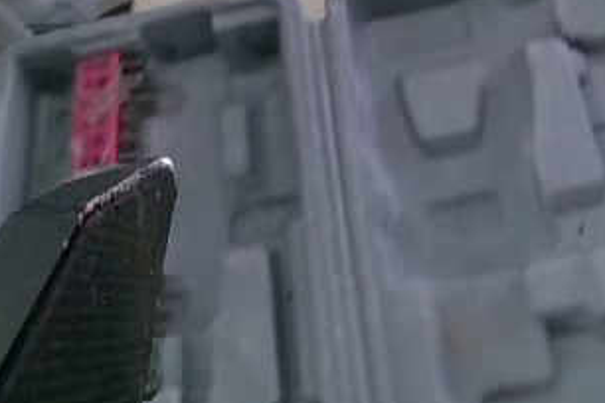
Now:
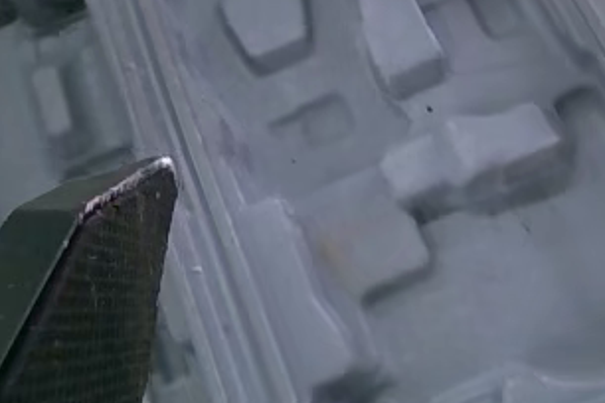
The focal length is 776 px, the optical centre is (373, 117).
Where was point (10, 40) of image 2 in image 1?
[208, 71]
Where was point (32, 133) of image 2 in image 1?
[211, 163]
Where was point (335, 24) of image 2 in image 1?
[505, 124]
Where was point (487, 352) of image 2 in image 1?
out of view
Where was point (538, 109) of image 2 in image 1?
out of view
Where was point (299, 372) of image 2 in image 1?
out of view
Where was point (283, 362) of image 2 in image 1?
out of view
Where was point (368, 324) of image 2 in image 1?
out of view
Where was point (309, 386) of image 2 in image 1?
out of view
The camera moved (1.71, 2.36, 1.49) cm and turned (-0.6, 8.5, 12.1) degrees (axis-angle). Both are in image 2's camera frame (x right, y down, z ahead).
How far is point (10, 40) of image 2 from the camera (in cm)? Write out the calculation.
Match in image 1: (208, 71)
Lens distortion: small
Corrected for the turn = (208, 71) rotated by (0.6, -8.5, -12.1) degrees = (76, 110)
Shift in y = 110 - 40 = 70 px
Pixels from centre = 110 - 117 = -7 px
Depth = (focal length * move down - pixels from centre * move ahead) / shift = (776 * 2.36 - (-7) * 1.49) / 70 = (1831.36 - (-10.43)) / 70 = 1841.79 / 70 = 26.3 cm
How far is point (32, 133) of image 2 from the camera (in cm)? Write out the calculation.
Match in image 1: (211, 163)
Lens distortion: small
Corrected for the turn = (211, 163) rotated by (0.6, -8.5, -12.1) degrees = (100, 203)
Shift in y = 203 - 133 = 70 px
Pixels from centre = 203 - 117 = 86 px
Depth = (focal length * move down - pixels from centre * move ahead) / shift = (776 * 2.36 - 86 * 1.49) / 70 = (1831.36 - 128.14) / 70 = 1703.22 / 70 = 24.3 cm
